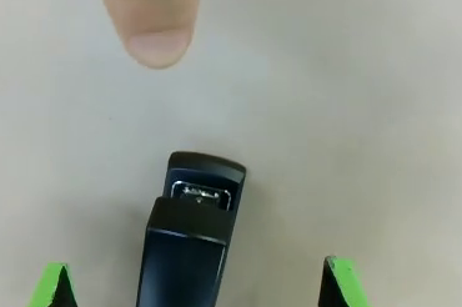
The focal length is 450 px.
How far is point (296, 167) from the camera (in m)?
0.19
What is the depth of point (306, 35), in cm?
17.8
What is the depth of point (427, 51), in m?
0.17
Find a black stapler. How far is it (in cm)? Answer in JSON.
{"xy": [191, 221], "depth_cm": 14.4}
